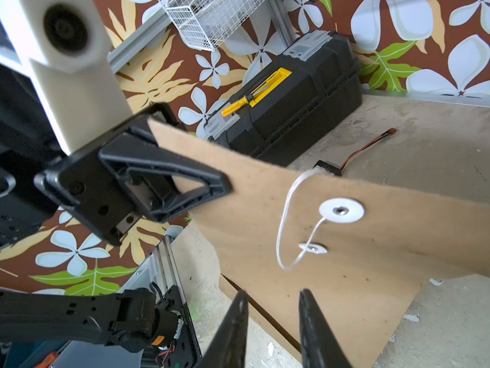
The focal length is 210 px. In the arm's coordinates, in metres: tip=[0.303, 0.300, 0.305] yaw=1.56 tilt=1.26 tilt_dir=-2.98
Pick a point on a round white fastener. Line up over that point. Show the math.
Round white fastener: pixel (341, 210)
Where the gripper would land: (369, 357)
Gap right in the picture ≈ 0.039 m (measured parallel to the ground, though from here the point appears left of the landing spot)
Gap up in the picture ≈ 0.041 m
Picture right, in the arm's axes = (cos(yaw), sin(yaw)) = (cos(1.56), sin(1.56)) = (0.011, 1.000)
Picture up, in the arm's axes = (-sin(yaw), cos(yaw)) = (-1.000, 0.011)
Move = gap right × picture right + gap up × picture up = 0.039 × (0.011, 1.000) + 0.041 × (-1.000, 0.011) = (-0.041, 0.039) m
Goal = tip + move = (0.303, 0.300) + (-0.041, 0.039) = (0.262, 0.339) m
Distance to move = √((-0.041)² + 0.039²) = 0.057 m
Already lined up (within 0.02 m)? 0.057 ≥ 0.02, so no
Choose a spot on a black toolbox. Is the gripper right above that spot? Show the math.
Black toolbox: pixel (273, 131)
Where the gripper would land: (369, 357)
Gap right in the picture ≈ -0.085 m
Gap up in the picture ≈ 0.400 m
Picture right, in the arm's axes = (cos(yaw), sin(yaw)) = (cos(1.56), sin(1.56)) = (0.011, 1.000)
Picture up, in the arm's axes = (-sin(yaw), cos(yaw)) = (-1.000, 0.011)
Move = gap right × picture right + gap up × picture up = -0.085 × (0.011, 1.000) + 0.400 × (-1.000, 0.011) = (-0.401, -0.081) m
Goal = tip + move = (0.303, 0.300) + (-0.401, -0.081) = (-0.098, 0.219) m
Distance to move = √((-0.401)² + (-0.081)²) = 0.409 m
Lined up (within 0.02 m)? 0.409 ≥ 0.02, so no
